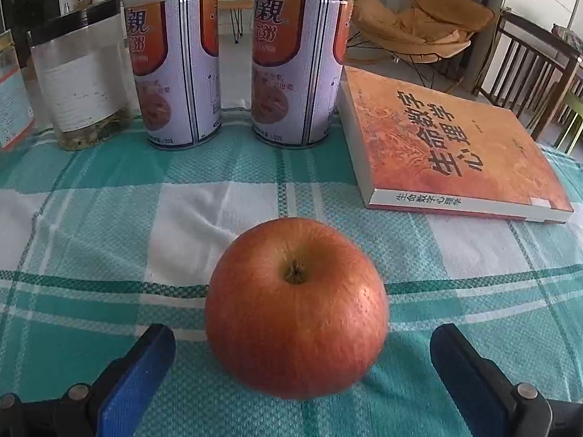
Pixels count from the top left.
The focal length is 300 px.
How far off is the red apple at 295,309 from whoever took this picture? around 8.1 cm
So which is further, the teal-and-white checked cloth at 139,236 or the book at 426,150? the book
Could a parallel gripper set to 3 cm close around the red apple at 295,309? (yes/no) no
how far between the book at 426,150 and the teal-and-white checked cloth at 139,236 around 19.0 cm
